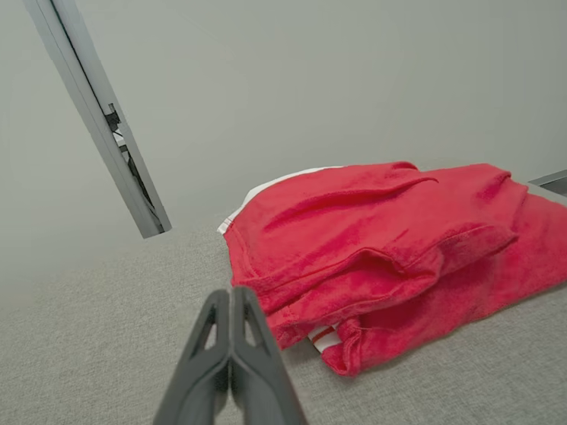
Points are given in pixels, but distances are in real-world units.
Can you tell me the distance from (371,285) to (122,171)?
62.3 centimetres

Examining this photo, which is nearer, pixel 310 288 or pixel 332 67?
pixel 310 288

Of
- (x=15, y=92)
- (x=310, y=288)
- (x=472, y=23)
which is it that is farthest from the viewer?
(x=472, y=23)

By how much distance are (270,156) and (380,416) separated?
25.03 inches

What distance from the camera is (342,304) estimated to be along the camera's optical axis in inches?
8.53

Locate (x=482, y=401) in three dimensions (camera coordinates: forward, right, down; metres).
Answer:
(0.183, 0.096, 0.091)

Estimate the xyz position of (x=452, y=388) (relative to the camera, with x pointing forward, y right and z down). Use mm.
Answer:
(193, 86, 90)

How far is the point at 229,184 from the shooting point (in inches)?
30.56

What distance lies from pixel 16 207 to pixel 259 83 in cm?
52.4

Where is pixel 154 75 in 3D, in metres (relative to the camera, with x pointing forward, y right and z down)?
(0.685, -0.232, -0.245)

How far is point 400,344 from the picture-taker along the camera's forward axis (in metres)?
0.216

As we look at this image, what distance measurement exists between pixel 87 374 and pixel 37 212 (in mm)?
556

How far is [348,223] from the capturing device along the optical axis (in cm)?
26.2

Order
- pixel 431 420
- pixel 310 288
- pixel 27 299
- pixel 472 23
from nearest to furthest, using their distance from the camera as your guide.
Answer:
pixel 431 420 → pixel 310 288 → pixel 27 299 → pixel 472 23

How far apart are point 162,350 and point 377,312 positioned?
155 millimetres

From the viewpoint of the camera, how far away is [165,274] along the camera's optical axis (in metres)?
0.370

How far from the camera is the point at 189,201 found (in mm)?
767

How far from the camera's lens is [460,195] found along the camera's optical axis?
0.973ft

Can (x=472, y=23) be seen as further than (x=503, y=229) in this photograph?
Yes

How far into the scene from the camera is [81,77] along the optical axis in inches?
25.84

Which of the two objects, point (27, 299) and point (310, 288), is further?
point (27, 299)

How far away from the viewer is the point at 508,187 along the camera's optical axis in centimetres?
32.0

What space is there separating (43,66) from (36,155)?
0.508 feet
